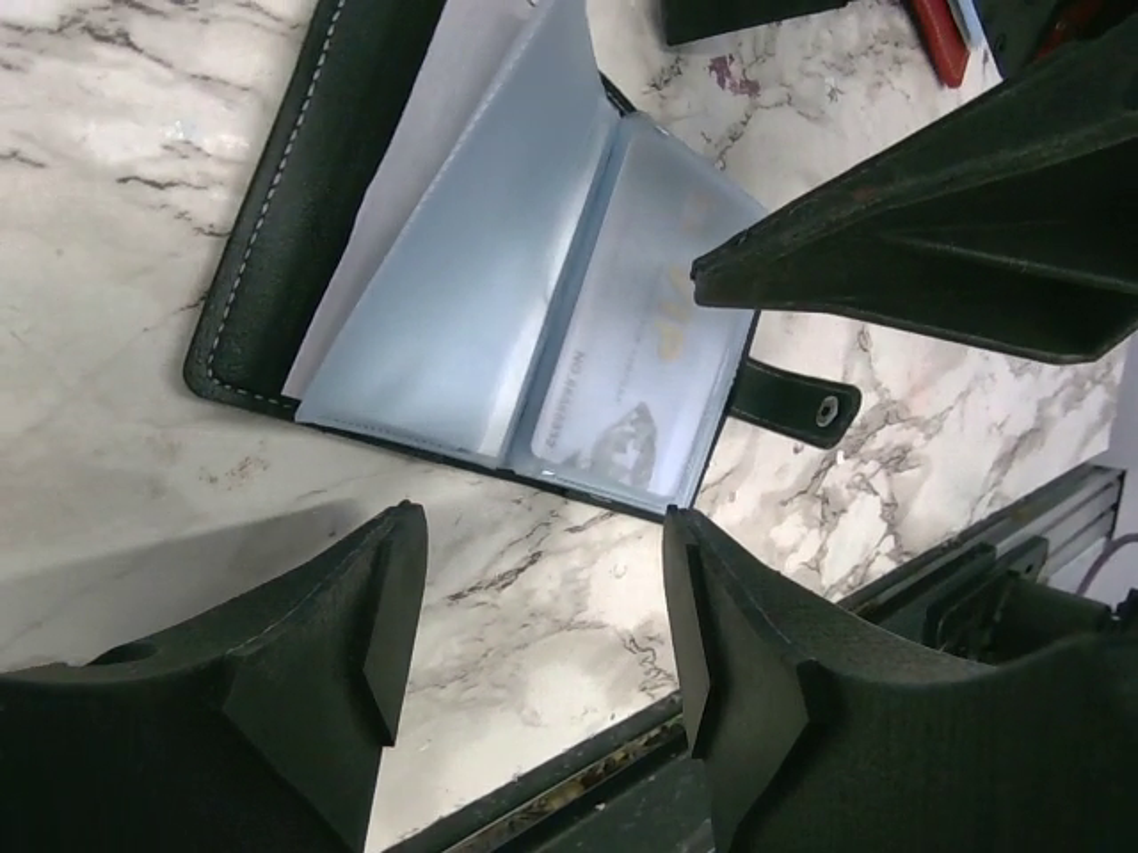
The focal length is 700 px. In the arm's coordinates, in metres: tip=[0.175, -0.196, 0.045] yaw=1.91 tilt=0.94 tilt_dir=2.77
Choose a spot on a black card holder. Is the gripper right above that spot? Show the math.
Black card holder: at (365, 45)
Where the gripper would land: (456, 488)
Offset right in the image ≈ -0.021 m
Offset up in the image ≈ 0.097 m
Image right, in the arm's axes = (cos(yaw), sin(yaw)) = (cos(1.91), sin(1.91)) = (-0.333, 0.943)
Image up, in the arm's axes = (-sin(yaw), cos(yaw)) = (-0.943, -0.333)
Move = offset right · image right + offset up · image up = -0.021 · (-0.333, 0.943) + 0.097 · (-0.943, -0.333) = (-0.084, -0.052) m
Target = tip + move = (0.175, -0.196) + (-0.084, -0.052) = (0.091, -0.248) m
Length of the move = √((-0.084)² + (-0.052)²) = 0.099 m
Lined up (within 0.02 m)? 0.099 ≥ 0.02, so no
